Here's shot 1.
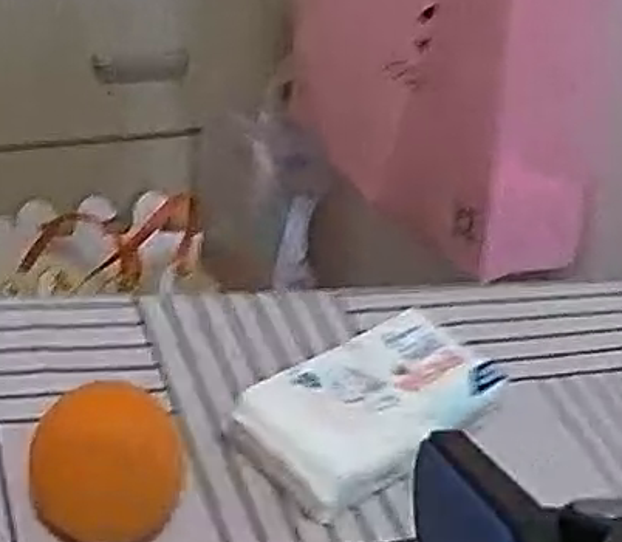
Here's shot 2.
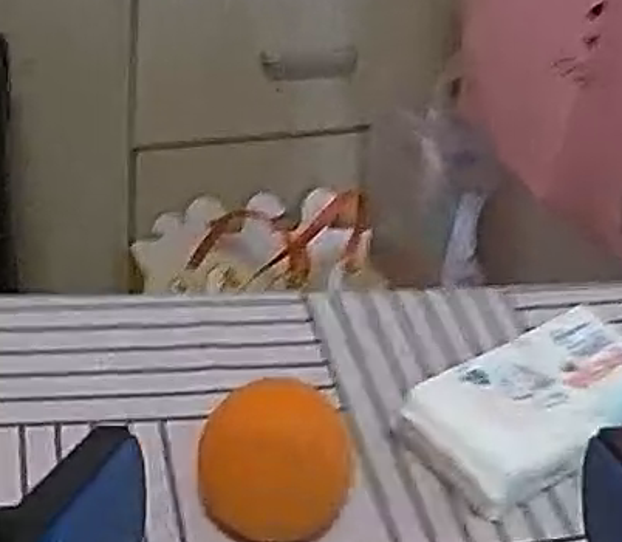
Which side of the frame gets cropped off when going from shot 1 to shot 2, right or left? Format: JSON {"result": "right"}
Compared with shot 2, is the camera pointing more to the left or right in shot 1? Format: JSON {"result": "right"}
